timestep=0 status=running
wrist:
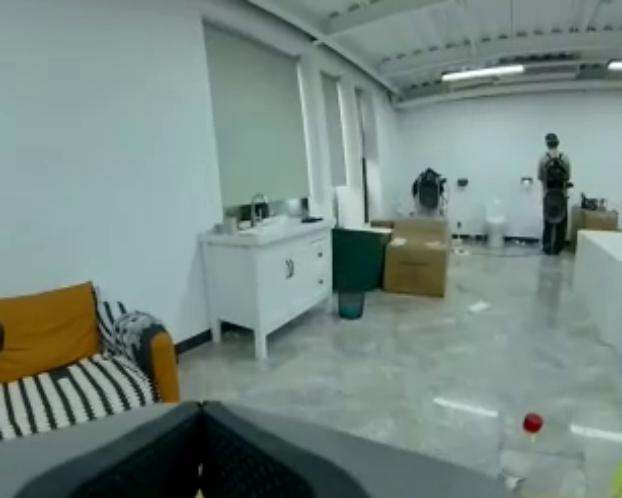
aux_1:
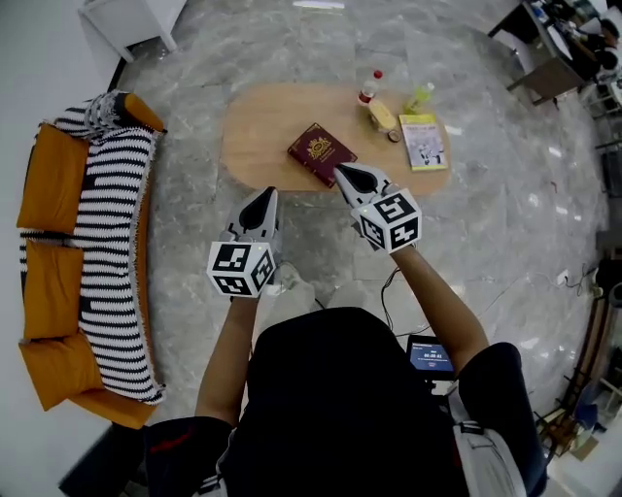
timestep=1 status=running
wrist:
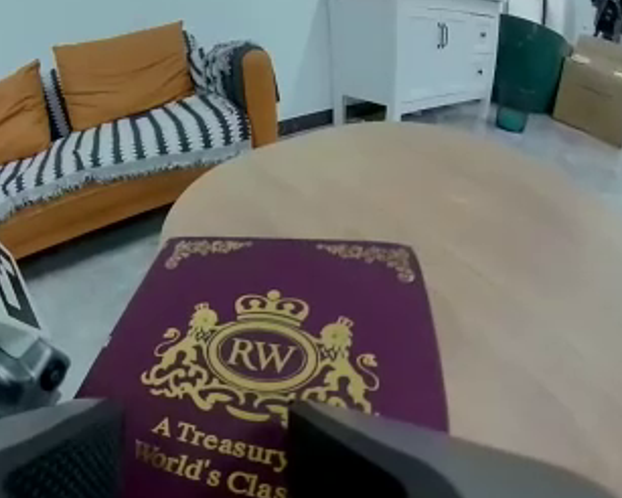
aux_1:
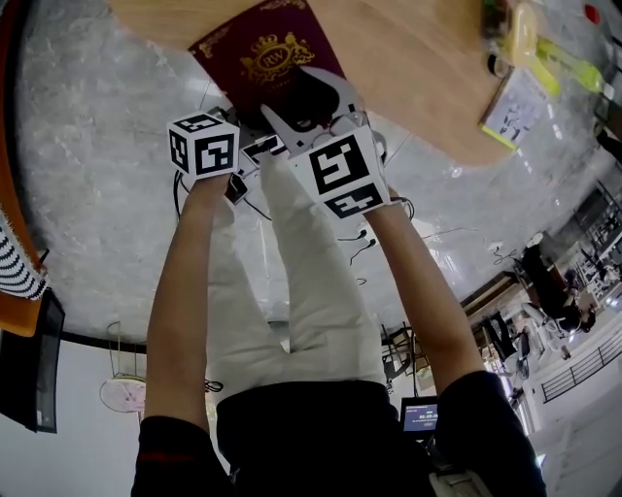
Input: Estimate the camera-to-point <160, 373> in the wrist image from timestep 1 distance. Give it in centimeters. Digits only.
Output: 10
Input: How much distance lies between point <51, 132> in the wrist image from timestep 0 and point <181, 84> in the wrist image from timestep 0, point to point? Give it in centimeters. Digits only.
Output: 96
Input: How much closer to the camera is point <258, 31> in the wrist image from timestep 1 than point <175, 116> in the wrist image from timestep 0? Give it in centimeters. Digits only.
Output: 39
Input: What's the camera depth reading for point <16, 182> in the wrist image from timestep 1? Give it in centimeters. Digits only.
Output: 59
